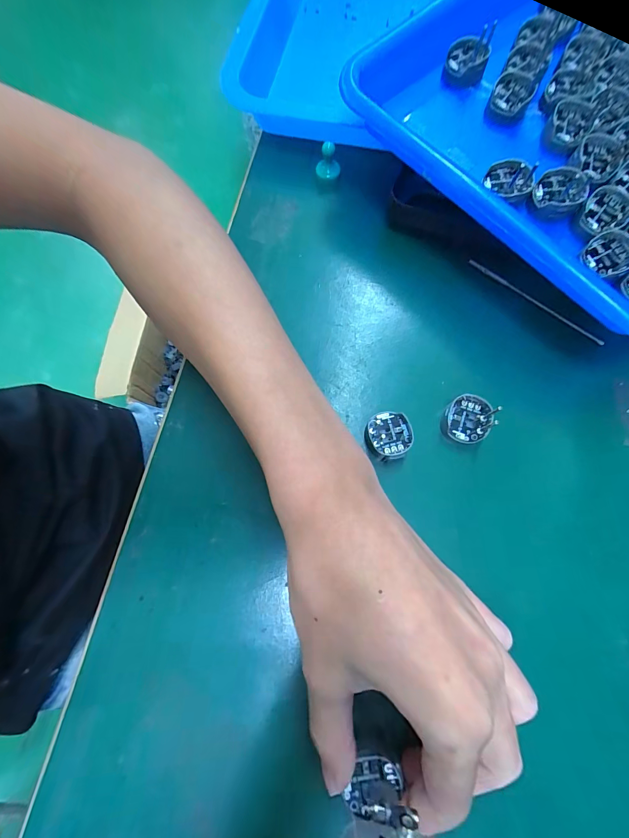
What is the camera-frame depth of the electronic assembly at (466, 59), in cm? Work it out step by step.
Opposite edges: (485, 24), (467, 87)
Real size across the view ≈ 4.3 cm
Size in the image = √((485 − 467)² + (87 − 24)²) = 66 px
Focal length ≈ 340 px
Depth = focal length × real size ÷ size in the image = 340 × 4.3 ÷ 66 = 22.2 cm
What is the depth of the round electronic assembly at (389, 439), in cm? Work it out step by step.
Opposite edges: (389, 411), (389, 461)
Real size across the view ≈ 2.9 cm
Size in the image = 461 − 411 = 50 px
Depth = focal length × real size ÷ size in the image = 340 × 2.9 ÷ 50 = 19.7 cm
